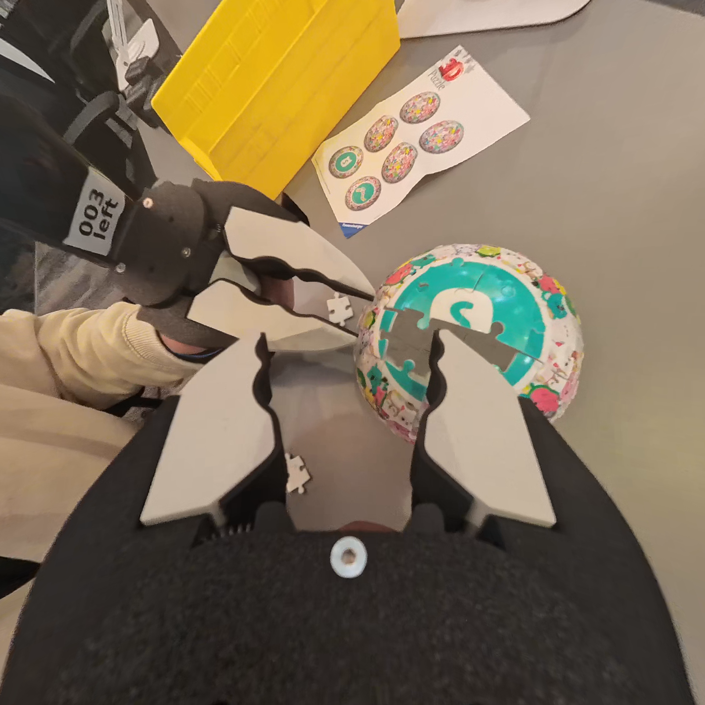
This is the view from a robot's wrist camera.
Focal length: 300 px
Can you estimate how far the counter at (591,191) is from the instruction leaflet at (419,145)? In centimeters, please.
distance from the instruction leaflet at (419,145) to the counter at (591,191) is roughly 17.2 centimeters
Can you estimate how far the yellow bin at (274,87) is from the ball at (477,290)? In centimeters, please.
distance from the ball at (477,290) to the yellow bin at (274,87) is roughly 34.0 centimeters
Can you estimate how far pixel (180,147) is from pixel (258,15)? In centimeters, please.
distance from pixel (258,15) to pixel (180,147) is roughly 26.9 centimeters
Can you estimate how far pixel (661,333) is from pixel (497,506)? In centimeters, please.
distance from pixel (497,506) to pixel (661,333) is roughly 23.4 centimeters
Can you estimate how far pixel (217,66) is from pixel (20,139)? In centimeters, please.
distance from pixel (20,139) to pixel (217,66) is roughly 46.4 centimeters
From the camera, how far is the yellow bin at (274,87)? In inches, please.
Looking through the camera, the yellow bin at (274,87) is about 12.4 inches away.
